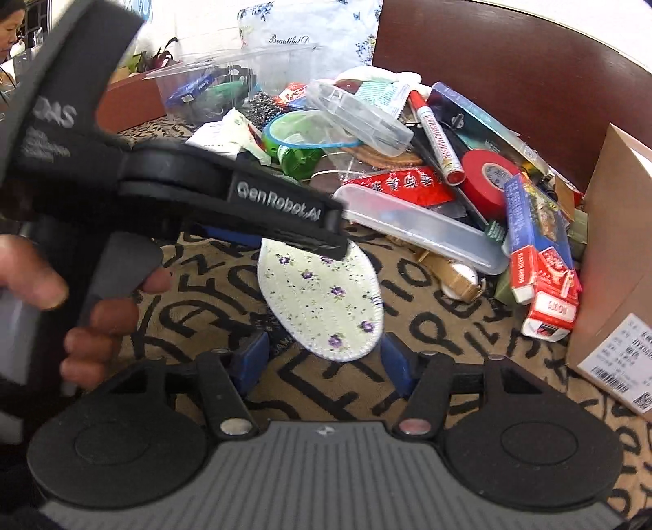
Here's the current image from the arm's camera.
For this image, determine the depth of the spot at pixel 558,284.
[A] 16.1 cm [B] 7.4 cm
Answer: [A] 16.1 cm
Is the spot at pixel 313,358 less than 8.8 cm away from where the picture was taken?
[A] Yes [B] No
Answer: [B] No
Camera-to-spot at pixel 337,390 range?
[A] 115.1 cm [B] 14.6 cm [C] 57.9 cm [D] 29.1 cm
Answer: [B] 14.6 cm
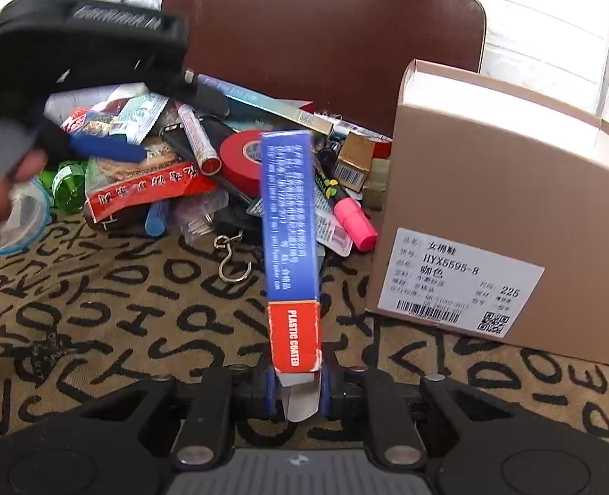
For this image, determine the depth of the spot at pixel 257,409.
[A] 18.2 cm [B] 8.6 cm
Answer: [B] 8.6 cm
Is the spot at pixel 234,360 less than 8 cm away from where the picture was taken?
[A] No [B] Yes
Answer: [A] No
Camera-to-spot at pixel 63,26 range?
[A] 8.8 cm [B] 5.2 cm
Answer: [A] 8.8 cm
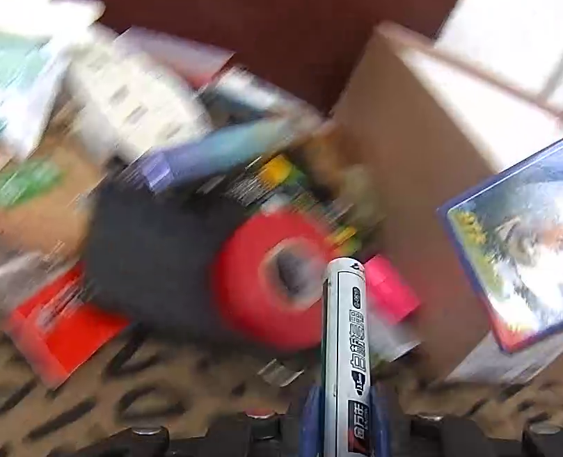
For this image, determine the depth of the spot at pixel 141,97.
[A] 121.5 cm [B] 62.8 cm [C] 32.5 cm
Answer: [C] 32.5 cm
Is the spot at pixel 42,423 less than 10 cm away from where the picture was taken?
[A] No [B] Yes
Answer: [A] No
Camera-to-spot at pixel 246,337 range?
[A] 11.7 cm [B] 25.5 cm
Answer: [B] 25.5 cm
